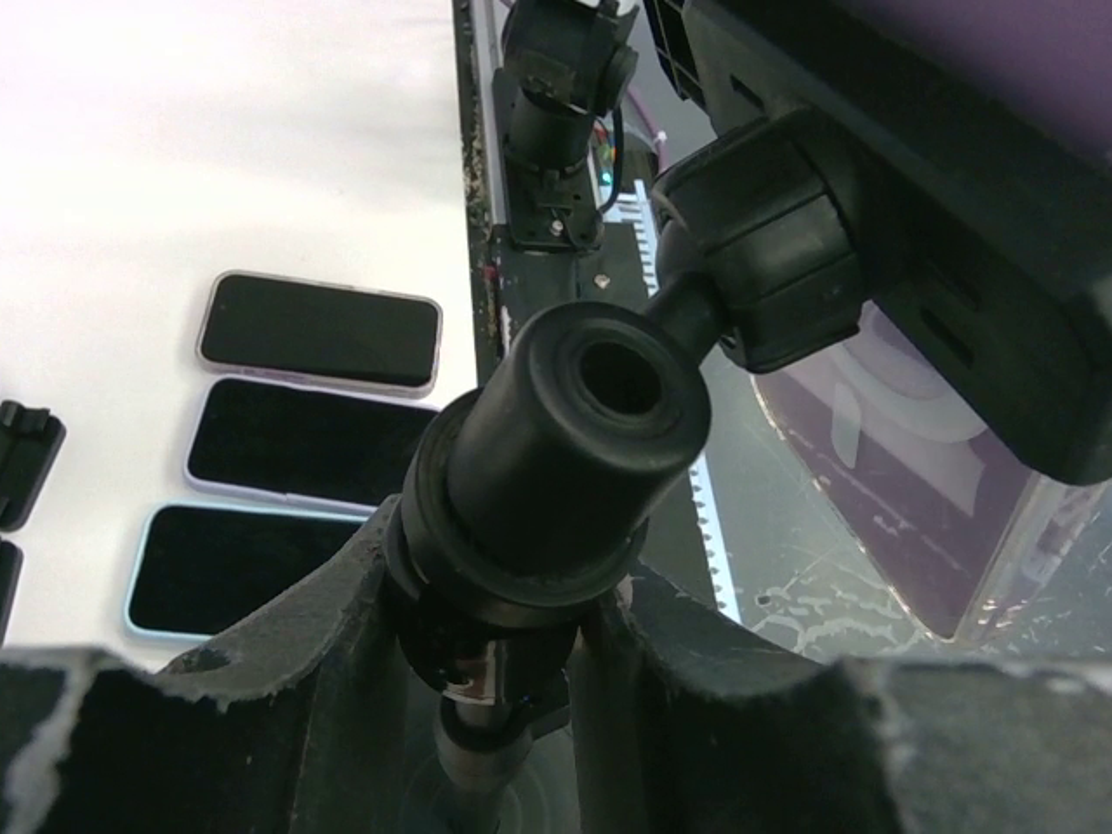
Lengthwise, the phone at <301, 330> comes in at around 147 mm.
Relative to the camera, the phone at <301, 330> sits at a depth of 483 mm.
